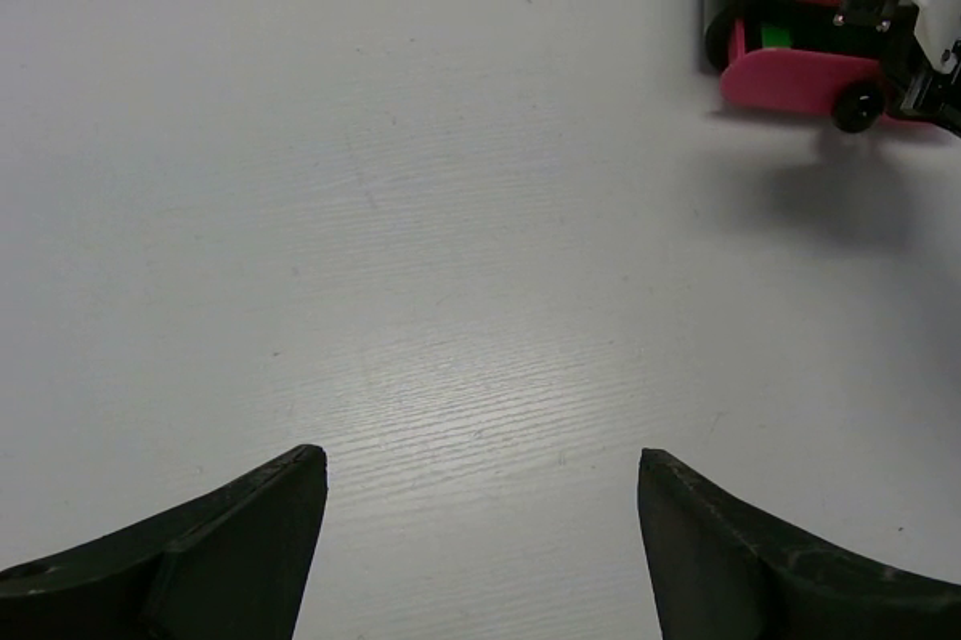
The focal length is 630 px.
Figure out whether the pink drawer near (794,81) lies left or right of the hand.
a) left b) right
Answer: b
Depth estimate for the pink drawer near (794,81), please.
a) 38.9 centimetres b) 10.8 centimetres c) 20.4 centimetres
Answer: a
